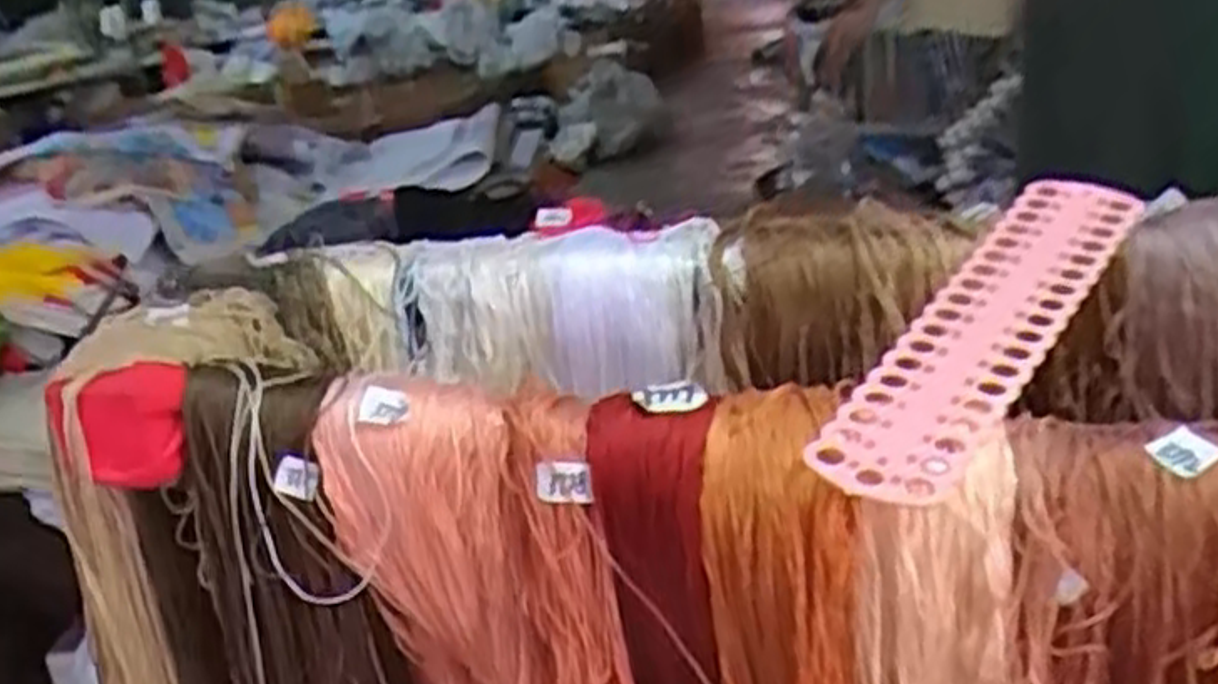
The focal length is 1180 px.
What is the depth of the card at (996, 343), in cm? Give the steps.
Endpoints: (1108, 186), (855, 496)
Physical size ~ 18.0 cm
Size in the image = sqrt((1108 - 855)**2 + (496 - 186)**2) = 400 px
Depth = focal length * physical size / size in the image = 1180 * 18.0 / 400 = 53.1 cm
